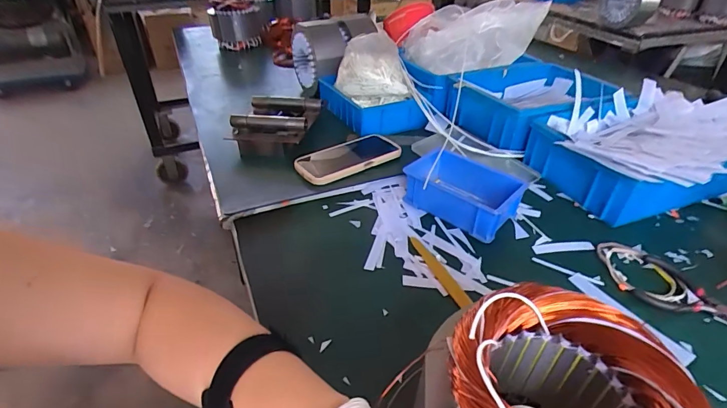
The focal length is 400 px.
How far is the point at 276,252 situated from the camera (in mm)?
529

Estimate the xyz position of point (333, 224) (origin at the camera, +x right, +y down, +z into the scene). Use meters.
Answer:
(-0.042, 0.028, 0.555)

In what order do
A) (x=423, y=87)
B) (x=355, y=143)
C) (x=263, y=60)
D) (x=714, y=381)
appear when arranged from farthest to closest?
1. (x=263, y=60)
2. (x=423, y=87)
3. (x=355, y=143)
4. (x=714, y=381)

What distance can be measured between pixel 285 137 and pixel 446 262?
356 millimetres

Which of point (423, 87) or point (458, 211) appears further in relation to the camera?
point (423, 87)

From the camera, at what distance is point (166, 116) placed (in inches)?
93.97

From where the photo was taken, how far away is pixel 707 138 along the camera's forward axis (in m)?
0.560

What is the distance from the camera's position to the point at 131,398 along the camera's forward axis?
1.130 meters

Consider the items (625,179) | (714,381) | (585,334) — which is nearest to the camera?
(585,334)

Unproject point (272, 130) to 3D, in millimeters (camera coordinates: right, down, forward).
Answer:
(-157, -126, 689)

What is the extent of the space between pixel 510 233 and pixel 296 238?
290 mm

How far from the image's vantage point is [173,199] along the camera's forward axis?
6.695ft

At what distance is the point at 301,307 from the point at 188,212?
1811 mm

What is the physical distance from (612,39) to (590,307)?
132.4 centimetres

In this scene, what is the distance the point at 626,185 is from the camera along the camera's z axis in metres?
0.503

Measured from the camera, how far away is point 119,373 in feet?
3.855

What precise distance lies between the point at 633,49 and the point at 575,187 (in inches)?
36.50

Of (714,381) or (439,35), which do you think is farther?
(439,35)

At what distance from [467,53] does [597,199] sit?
37.3 cm

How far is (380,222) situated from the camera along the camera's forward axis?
545 millimetres

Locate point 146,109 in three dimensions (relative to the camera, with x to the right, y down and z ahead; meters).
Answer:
(-1.043, -0.457, 1.935)

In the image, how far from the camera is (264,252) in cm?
53.0

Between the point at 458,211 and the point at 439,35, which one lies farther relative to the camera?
the point at 439,35
